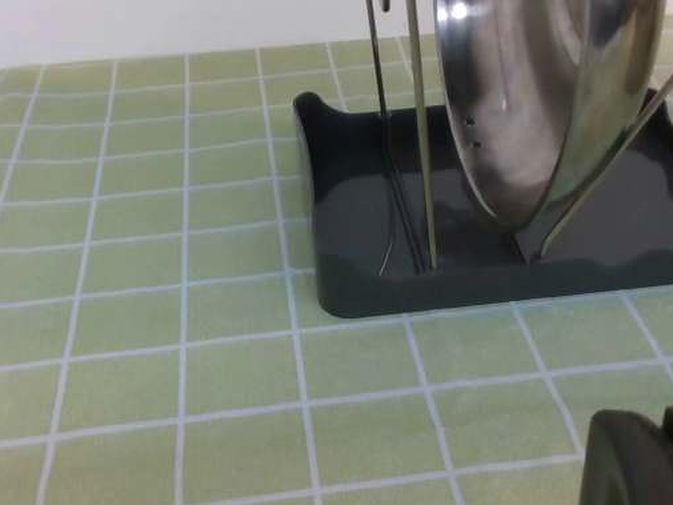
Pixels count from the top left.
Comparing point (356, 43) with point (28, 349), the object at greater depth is point (356, 43).
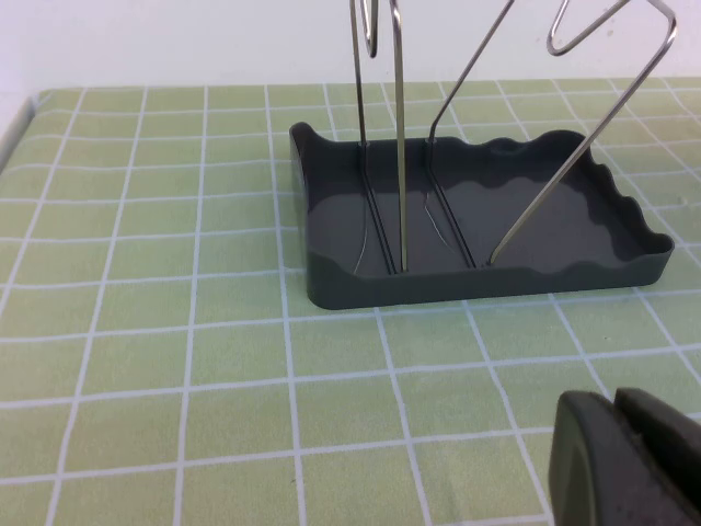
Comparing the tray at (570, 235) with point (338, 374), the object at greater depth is the tray at (570, 235).
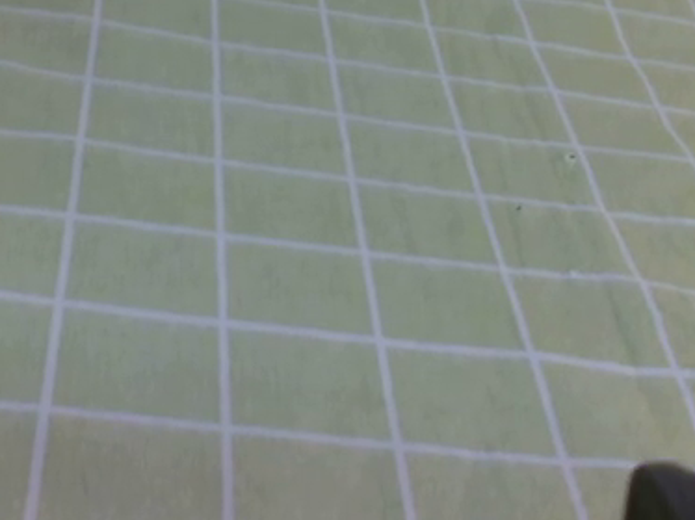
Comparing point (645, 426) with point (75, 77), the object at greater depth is point (75, 77).
